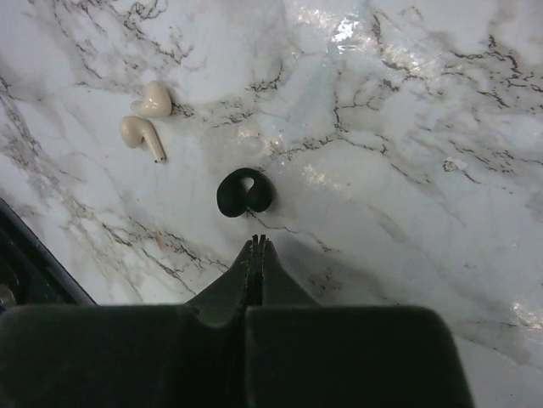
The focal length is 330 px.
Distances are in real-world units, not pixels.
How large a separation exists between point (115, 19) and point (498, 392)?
0.841ft

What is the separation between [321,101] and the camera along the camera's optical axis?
0.456ft

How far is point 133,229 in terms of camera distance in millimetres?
214

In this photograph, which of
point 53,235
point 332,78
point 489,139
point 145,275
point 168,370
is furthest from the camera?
point 53,235

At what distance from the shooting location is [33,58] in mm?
231

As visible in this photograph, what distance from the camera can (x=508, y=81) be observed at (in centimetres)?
10.7

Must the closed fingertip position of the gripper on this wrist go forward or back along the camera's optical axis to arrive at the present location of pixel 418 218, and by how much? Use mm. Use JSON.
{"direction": "back", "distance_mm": 20}

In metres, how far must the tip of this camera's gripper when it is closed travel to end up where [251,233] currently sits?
0.02

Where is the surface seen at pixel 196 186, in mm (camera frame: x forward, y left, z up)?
(181, 42, 10)

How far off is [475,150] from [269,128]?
0.08m

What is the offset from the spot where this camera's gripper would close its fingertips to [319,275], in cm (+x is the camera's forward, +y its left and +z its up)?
(0.6, -2.7, -1.3)

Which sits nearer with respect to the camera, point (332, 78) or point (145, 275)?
point (332, 78)

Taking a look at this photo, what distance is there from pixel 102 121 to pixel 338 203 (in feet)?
0.52

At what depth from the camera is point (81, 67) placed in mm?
208

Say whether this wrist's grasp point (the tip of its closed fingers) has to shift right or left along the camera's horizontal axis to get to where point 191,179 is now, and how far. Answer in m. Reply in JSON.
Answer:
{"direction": "left", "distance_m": 0.039}

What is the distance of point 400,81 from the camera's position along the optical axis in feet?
0.40

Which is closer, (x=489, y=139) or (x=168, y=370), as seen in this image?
(x=168, y=370)

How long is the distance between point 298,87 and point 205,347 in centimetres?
12.1

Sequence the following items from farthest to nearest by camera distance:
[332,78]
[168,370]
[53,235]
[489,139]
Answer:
[53,235] > [332,78] > [489,139] > [168,370]

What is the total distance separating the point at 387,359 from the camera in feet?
0.10

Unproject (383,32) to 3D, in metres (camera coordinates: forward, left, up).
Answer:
(0.123, -0.041, 0.064)

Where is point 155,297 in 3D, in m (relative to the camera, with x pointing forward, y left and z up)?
(0.216, 0.077, -0.059)

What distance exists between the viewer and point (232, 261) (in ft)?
0.59

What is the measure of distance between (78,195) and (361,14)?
215mm

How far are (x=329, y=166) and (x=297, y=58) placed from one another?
47 mm

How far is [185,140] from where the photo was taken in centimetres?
17.8

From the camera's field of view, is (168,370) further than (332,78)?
No
